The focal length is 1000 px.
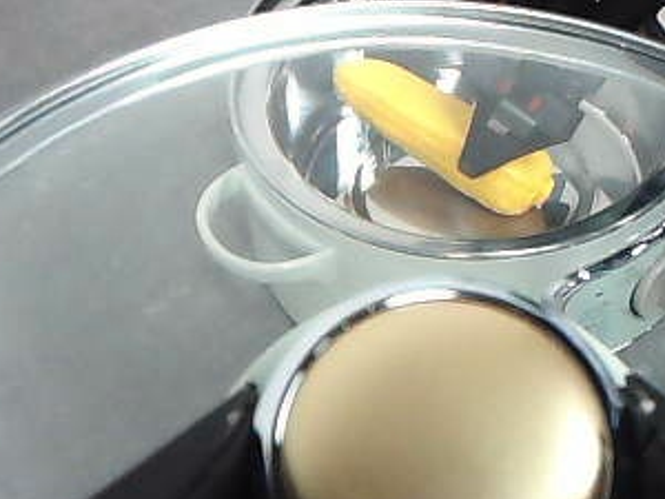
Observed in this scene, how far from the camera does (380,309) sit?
0.403 ft

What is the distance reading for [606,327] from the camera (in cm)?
27.3

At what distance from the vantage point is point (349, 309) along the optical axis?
0.12 m

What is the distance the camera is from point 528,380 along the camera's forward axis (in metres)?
0.11

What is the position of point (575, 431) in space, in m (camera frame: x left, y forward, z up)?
(-0.027, 0.111, -0.020)

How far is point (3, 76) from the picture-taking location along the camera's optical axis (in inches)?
28.30

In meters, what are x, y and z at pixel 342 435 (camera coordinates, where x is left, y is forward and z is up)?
(-0.001, 0.113, -0.021)

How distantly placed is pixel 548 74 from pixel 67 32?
1.855ft

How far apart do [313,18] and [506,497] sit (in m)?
0.15

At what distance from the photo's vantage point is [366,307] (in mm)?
123

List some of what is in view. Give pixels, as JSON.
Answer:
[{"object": "corn", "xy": [426, 125]}, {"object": "pot", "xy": [271, 240]}, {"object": "glass lid", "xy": [49, 278]}]

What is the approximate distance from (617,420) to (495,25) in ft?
0.46

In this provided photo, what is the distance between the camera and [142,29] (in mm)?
734

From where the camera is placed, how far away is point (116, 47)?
725 millimetres
